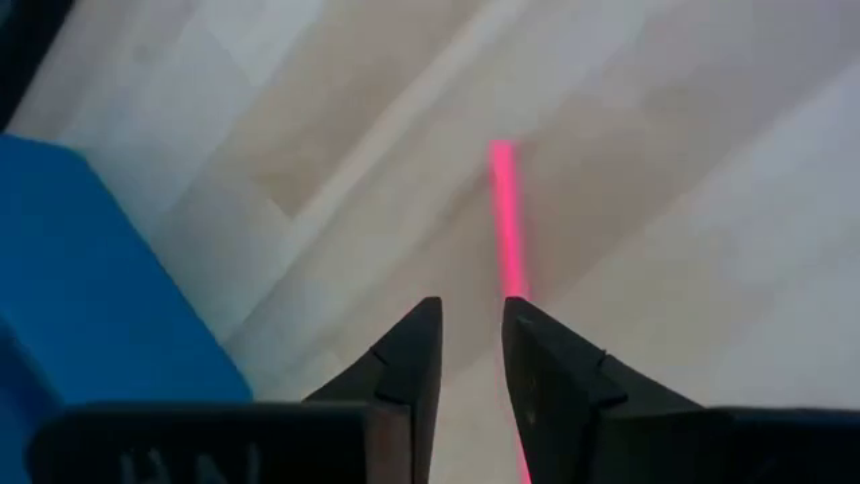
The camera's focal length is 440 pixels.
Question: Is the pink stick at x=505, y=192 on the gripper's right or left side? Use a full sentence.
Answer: In the photo, the pink stick at x=505, y=192 is found to the right of the gripper.

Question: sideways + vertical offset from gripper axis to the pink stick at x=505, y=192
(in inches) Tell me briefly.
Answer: You'd move 0.6 inches right and 0.8 inches up.

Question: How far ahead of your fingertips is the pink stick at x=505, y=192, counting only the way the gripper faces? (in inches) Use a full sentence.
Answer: Along the gripper's pointing direction, the pink stick at x=505, y=192 lies ahead of the fingertips by 2.1 inches.

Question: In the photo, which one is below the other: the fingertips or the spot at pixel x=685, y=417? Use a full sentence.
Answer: The spot at pixel x=685, y=417 appears below the fingertips in the photo.

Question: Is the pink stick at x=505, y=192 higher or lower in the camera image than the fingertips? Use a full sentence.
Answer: In the camera image, the pink stick at x=505, y=192 appears higher than the fingertips.

